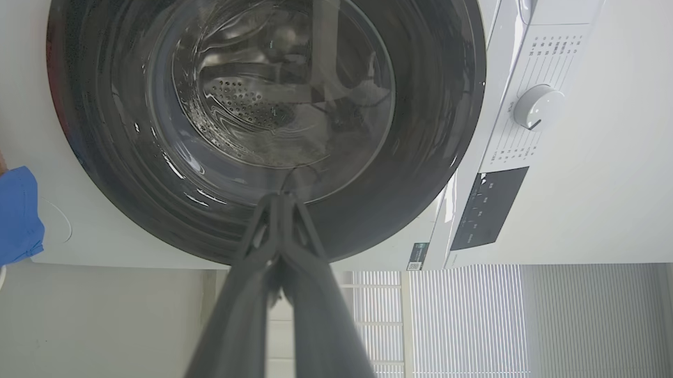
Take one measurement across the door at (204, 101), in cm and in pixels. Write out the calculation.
Real span ≈ 48.6 cm
Edge pixels: (53, 101), (481, 101)
Span in the image = 481 − 53 = 428 px
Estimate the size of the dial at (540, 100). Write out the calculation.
Real span ≈ 5.7 cm
Edge pixels: (526, 128), (549, 86)
Span in the image = √((549 − 526)² + (128 − 86)²) = 48 px
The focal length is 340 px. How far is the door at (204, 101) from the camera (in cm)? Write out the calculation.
Depth = focal length × real span ÷ span in the image = 340 × 48.6 ÷ 428 = 38.6 cm
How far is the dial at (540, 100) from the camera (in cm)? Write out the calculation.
Depth = focal length × real span ÷ span in the image = 340 × 5.7 ÷ 48 = 40.4 cm
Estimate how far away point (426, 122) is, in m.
0.404
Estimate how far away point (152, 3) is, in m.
0.346
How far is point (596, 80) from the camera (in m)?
0.429
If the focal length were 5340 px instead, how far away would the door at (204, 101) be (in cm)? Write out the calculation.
Depth = focal length × real span ÷ span in the image = 5340 × 48.6 ÷ 428 = 606.4 cm
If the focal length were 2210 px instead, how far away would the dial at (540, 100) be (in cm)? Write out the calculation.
Depth = focal length × real span ÷ span in the image = 2210 × 5.7 ÷ 48 = 262.4 cm
